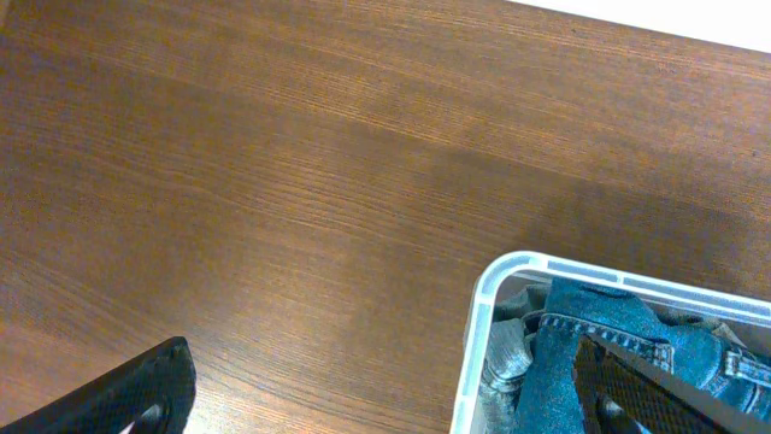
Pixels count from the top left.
So is the jeans at x=689, y=344 left of the fingers, or right of them?
Going by the photo, right.
Measure the gap from the fingertips to the container at x=521, y=269.
About 14.7 cm.
What's the along-axis gap between the gripper tips and the jeans at x=689, y=344?
Around 10.1 cm forward.
